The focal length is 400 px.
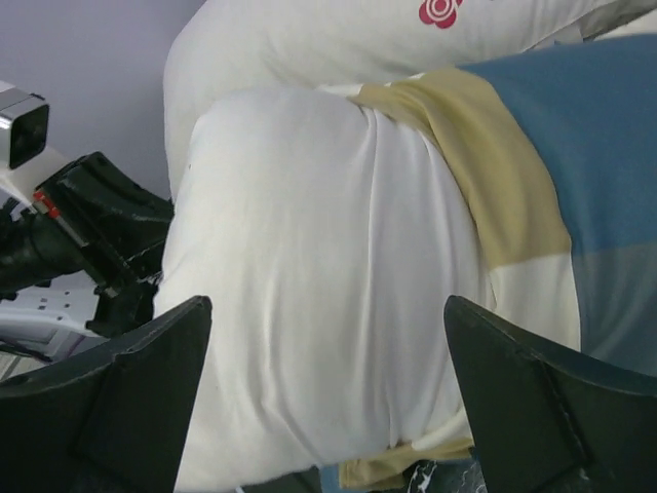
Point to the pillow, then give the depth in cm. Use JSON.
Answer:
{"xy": [318, 288], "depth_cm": 20.6}

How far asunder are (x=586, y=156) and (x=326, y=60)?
309mm

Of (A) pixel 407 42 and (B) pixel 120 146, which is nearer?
(A) pixel 407 42

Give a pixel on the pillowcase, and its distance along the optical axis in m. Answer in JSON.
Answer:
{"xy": [534, 175], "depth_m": 0.225}

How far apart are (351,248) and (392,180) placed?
0.150 feet

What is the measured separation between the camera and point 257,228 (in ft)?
0.692

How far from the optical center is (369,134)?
0.235 m

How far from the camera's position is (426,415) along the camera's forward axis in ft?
0.740

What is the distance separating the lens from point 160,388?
0.103 metres

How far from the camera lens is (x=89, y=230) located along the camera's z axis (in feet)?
0.948

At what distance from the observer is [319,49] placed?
442mm

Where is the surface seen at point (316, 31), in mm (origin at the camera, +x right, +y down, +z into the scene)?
(-18, -241, 438)

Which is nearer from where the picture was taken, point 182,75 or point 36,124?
point 36,124

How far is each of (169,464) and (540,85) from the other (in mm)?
280

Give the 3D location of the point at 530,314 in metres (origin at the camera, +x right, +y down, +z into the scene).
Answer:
(0.105, 0.034, 0.212)

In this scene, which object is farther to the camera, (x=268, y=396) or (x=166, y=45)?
(x=166, y=45)

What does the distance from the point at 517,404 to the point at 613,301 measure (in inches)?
6.66

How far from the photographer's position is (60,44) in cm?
62.3

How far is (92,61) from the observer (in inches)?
26.01
